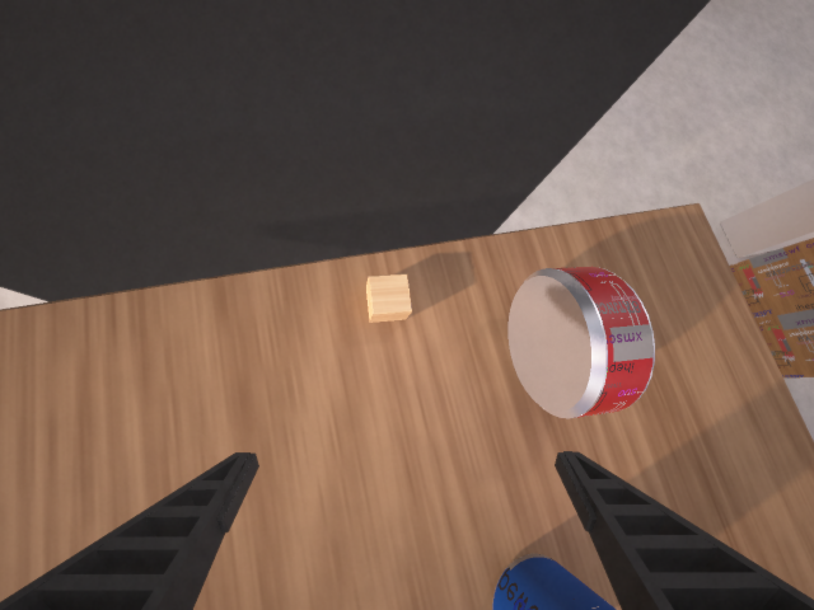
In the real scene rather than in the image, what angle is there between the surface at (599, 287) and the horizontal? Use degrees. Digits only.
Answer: 29
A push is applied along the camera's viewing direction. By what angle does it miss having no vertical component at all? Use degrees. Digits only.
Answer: 72
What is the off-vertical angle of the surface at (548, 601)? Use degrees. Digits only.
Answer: 0
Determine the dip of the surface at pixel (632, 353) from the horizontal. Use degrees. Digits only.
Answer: 19
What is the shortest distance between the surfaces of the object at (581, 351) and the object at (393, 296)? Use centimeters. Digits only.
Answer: 7.0
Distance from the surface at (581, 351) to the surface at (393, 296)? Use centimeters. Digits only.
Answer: 10.5
